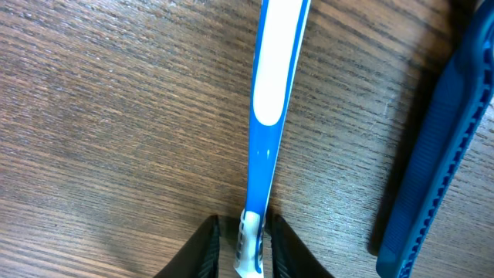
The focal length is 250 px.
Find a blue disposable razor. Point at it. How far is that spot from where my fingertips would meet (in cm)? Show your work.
Where the fingertips would meet: pixel (244, 228), depth: about 9.5 cm
Blue disposable razor: pixel (461, 96), depth: about 6.0 cm
Forward = object depth - fingertip depth = 6.0 - 9.5 = -3.5 cm
Right of the fingertips: about 5.3 cm
Down from the fingertips: about -4.4 cm
Straight-line distance = sqrt(forward^2 + right^2 + down^2) = sqrt((-3.5)^2 + 5.3^2 + (-4.4)^2) = 7.7 cm
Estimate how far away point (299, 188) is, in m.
0.09
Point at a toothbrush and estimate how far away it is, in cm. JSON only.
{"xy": [283, 12], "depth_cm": 5.8}
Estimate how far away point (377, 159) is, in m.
0.08
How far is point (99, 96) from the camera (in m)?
0.07
